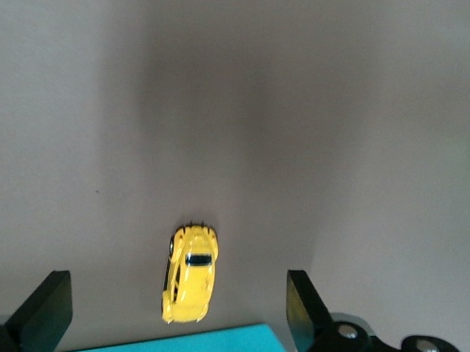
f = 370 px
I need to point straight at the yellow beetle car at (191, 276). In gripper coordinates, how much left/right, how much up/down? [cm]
Go 0.1cm to the left and 8.2cm down.
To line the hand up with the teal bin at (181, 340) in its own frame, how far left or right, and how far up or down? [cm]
Shift 1.3cm to the left and 17.4cm down.
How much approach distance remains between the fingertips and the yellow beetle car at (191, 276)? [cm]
Around 17.0cm to go.
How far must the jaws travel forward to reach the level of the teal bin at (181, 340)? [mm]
I'd say 213mm.
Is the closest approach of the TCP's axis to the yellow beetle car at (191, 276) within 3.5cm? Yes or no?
No
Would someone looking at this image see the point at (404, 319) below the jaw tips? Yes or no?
Yes.
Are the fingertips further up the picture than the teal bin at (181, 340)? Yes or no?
Yes.
